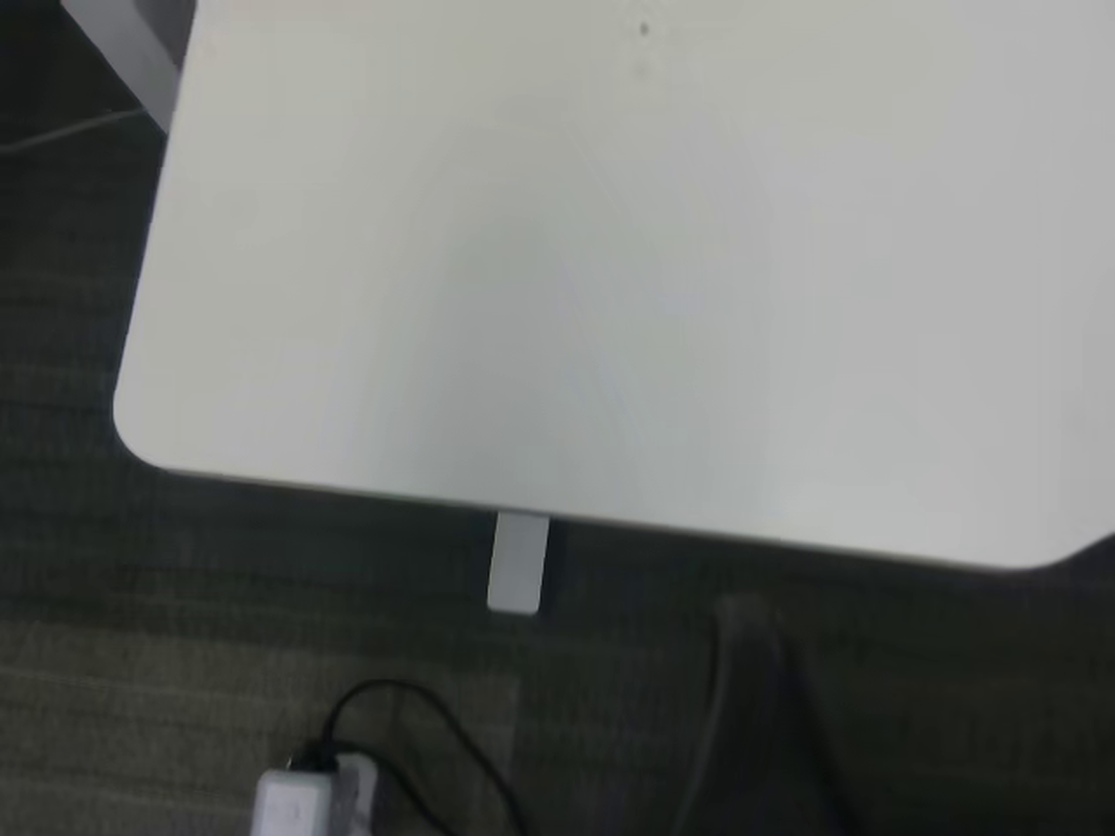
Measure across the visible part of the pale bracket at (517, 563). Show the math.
Physical size ≈ 6.8 cm
Endpoints: (492, 561), (543, 567)
Size in the image = √((543 − 492)² + (567 − 561)²) = 51 px
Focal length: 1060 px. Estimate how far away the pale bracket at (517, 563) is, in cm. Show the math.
Depth = focal length × physical size ÷ size in the image = 1060 × 6.8 ÷ 51 = 141.3 cm
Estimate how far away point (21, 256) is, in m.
1.564
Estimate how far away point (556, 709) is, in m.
1.371
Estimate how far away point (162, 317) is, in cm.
50.0
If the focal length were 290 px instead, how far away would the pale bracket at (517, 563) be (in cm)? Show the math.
Depth = focal length × physical size ÷ size in the image = 290 × 6.8 ÷ 51 = 38.7 cm
